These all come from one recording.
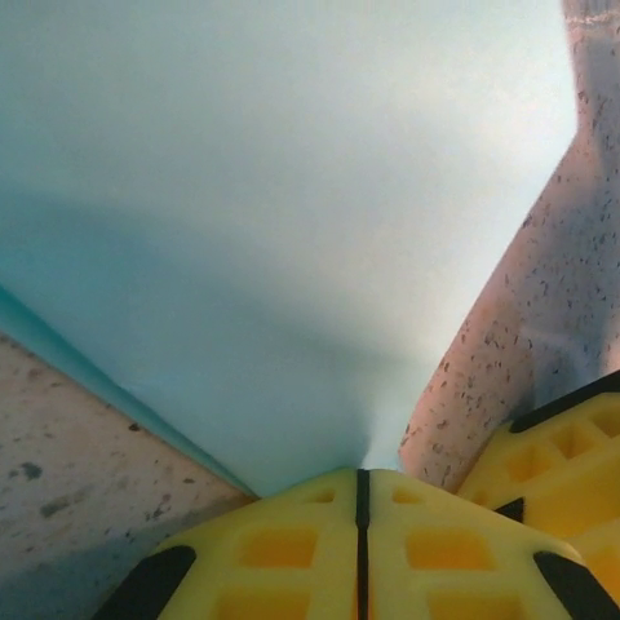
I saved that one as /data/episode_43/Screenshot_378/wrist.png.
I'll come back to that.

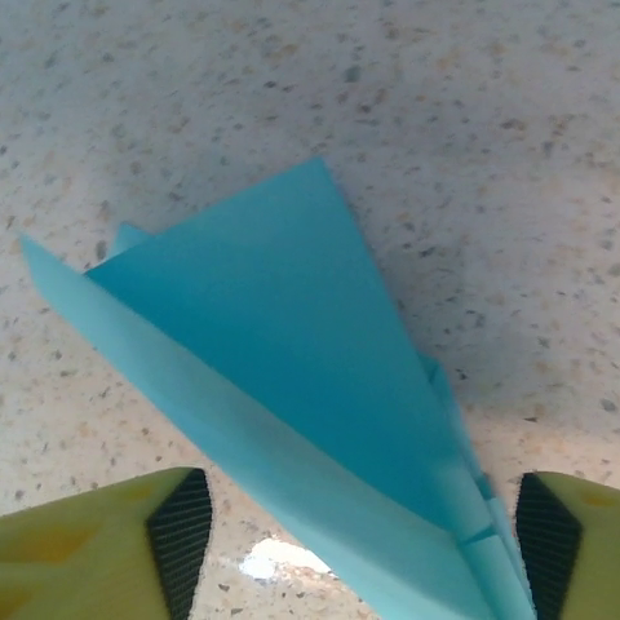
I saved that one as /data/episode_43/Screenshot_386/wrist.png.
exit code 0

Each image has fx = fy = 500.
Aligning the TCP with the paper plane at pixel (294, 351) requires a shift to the left.
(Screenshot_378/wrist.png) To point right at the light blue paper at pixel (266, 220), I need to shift 1 cm to the left and 5 cm up.
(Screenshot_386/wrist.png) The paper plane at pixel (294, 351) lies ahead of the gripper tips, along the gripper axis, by 4 cm.
